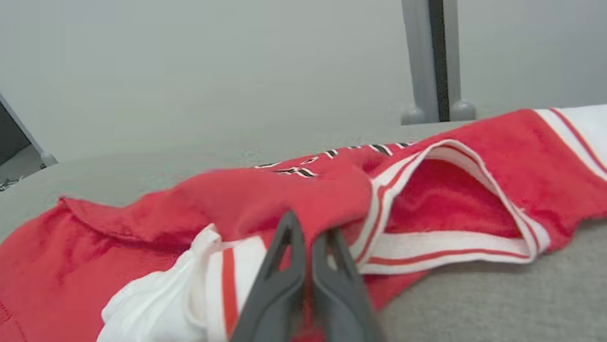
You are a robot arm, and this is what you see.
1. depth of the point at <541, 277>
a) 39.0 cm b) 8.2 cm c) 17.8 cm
c)
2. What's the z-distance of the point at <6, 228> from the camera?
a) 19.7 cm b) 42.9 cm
b)
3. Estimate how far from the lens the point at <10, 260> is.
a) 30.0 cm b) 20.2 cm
a)
